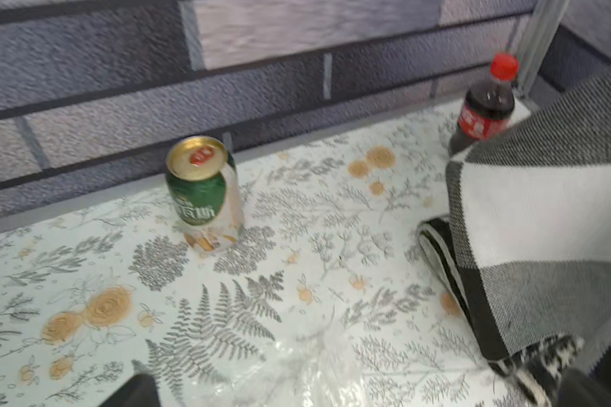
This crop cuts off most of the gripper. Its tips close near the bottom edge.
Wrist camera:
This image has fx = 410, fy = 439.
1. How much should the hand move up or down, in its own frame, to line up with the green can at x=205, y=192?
Down 0.108 meters.
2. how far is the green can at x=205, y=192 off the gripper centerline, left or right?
Left 0.135 meters.
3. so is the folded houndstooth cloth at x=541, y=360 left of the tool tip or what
No.
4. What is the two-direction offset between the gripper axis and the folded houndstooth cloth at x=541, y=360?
Right 0.180 meters and down 0.243 meters.
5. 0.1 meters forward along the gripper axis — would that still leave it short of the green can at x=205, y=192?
Yes.
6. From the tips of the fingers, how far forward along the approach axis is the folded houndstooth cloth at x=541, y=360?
0.201 meters.
